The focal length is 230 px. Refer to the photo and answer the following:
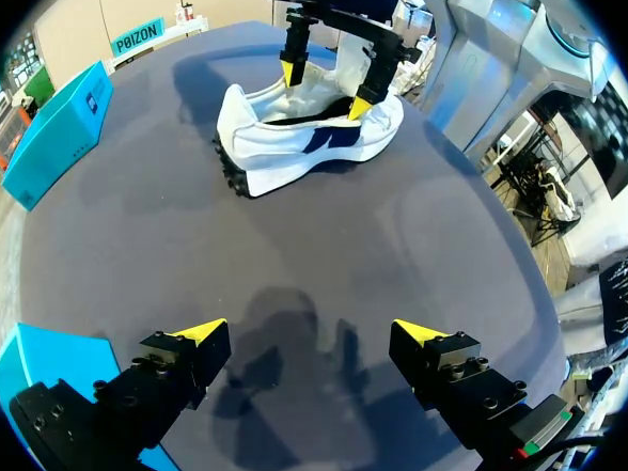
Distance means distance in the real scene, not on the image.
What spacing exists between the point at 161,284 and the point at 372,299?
0.761 ft

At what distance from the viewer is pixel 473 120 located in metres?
0.525

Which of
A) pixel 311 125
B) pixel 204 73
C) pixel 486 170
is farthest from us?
pixel 486 170

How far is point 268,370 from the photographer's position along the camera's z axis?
187 millimetres

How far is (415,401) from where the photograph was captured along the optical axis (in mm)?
182

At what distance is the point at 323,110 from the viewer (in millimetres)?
283

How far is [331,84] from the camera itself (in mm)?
248

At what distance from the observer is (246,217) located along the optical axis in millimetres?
250

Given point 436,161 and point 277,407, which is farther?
point 436,161

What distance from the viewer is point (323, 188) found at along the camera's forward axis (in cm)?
27.6

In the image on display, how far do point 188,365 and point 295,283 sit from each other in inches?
6.50

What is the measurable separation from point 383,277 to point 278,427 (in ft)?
0.650

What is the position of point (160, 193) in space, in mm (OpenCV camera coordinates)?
(-207, -57, 251)

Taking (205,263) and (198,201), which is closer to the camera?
(205,263)

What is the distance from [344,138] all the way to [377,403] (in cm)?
30.3

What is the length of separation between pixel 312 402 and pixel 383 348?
0.092 meters

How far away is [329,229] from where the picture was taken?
255 millimetres

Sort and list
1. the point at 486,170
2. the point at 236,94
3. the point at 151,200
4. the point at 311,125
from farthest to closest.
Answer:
the point at 486,170, the point at 151,200, the point at 311,125, the point at 236,94

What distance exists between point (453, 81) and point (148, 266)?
87.6 cm

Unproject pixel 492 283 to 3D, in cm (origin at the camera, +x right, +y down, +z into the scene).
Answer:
(26.2, 6.9, 24.9)

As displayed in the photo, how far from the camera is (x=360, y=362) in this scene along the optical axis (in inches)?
7.81

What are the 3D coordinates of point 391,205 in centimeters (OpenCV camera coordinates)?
(10.0, -3.9, 27.8)

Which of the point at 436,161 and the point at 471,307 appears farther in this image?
the point at 436,161
